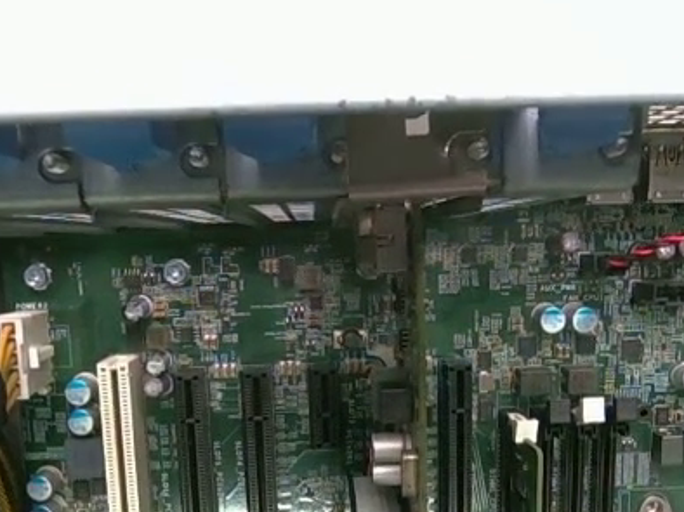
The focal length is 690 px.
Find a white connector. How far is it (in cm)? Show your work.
Position in the image: (118, 372)
Opposite edges: (108, 496), (151, 493)
Apparent span = √((151 − 108)² + (496 − 493)²) = 43 px
True span ≈ 1.3 cm
Depth = focal length × true span ÷ apparent span = 690 × 1.3 ÷ 43 = 20.9 cm
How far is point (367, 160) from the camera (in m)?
0.100
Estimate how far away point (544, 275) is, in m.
0.213
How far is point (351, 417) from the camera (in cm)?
21.6
